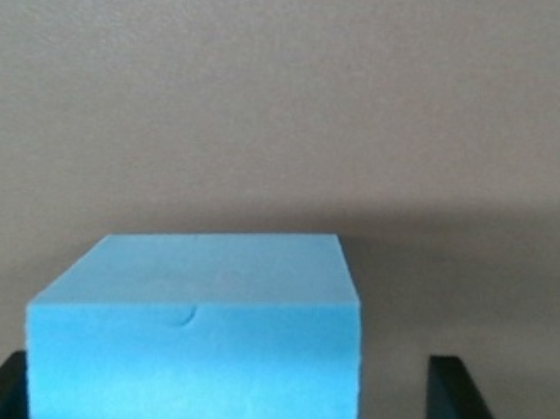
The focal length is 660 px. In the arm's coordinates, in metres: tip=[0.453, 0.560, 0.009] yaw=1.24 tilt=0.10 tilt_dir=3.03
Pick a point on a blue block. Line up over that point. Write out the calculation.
Blue block: at (193, 358)
Spot straight below the gripper: (243, 370)
Error right in the image ≈ -0.005 m
Error up in the image ≈ 0.021 m
Image right, in the arm's axes = (cos(yaw), sin(yaw)) = (cos(1.24), sin(1.24)) = (0.325, 0.946)
Image up, in the arm's axes = (-sin(yaw), cos(yaw)) = (-0.946, 0.325)
Move = error right × image right + error up × image up = -0.005 × (0.325, 0.946) + 0.021 × (-0.946, 0.325) = (-0.021, 0.002) m
Goal = tip + move = (0.453, 0.560) + (-0.021, 0.002) = (0.432, 0.562) m
Distance to move = √((-0.021)² + 0.002²) = 0.021 m
Already lined up (within 0.02 m)? 0.021 ≥ 0.02, so no
